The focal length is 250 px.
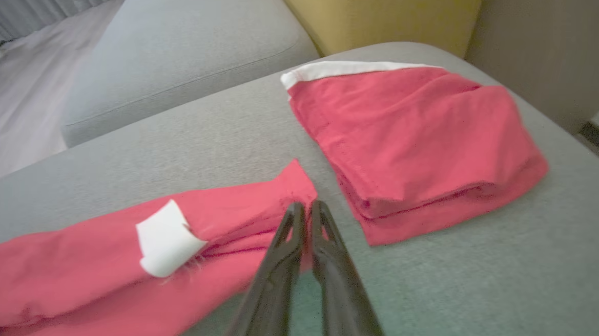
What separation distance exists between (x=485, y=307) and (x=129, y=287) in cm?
21.2

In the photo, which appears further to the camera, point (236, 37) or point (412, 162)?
point (236, 37)

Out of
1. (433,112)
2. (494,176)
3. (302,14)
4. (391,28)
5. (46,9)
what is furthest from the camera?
(46,9)

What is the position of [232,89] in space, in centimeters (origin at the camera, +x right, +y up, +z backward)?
(-9.6, 11.3, -37.5)

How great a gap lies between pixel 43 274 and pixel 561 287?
1.122 ft

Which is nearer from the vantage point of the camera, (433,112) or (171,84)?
(433,112)

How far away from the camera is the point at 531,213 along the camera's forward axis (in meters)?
0.18

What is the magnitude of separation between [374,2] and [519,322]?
0.48 m

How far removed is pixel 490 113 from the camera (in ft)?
0.64

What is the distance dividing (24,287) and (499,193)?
1.097 ft

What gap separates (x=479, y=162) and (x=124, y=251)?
0.24m

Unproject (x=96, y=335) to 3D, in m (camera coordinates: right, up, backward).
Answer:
(-0.114, -0.093, -0.130)

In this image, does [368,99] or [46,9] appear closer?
[368,99]

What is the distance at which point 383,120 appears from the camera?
0.19m

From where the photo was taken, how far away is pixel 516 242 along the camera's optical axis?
164 mm

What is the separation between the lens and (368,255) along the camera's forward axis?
17.2 cm

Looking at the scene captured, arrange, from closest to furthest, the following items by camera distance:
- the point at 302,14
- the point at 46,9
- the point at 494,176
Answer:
1. the point at 494,176
2. the point at 302,14
3. the point at 46,9

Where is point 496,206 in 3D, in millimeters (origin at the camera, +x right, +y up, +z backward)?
(139, -27, -172)

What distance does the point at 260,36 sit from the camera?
510 mm

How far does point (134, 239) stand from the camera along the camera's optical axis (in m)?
0.16

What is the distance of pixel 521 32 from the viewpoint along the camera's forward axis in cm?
44.8

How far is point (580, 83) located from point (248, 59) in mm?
574

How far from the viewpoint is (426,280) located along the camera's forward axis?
0.16 meters
